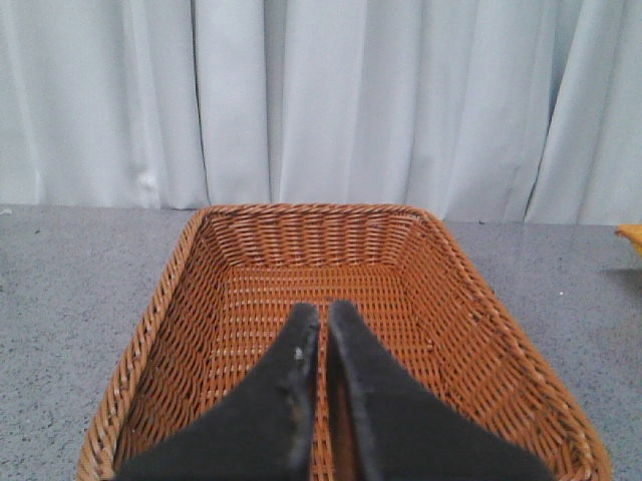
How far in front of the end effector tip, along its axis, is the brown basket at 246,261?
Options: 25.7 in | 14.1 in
14.1 in
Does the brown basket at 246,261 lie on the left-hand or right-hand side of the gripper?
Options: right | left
left
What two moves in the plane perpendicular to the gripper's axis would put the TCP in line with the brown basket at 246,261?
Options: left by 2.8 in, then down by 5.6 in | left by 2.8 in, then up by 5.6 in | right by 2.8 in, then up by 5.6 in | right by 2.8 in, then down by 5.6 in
left by 2.8 in, then down by 5.6 in
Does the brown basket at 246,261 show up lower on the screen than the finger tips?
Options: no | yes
no
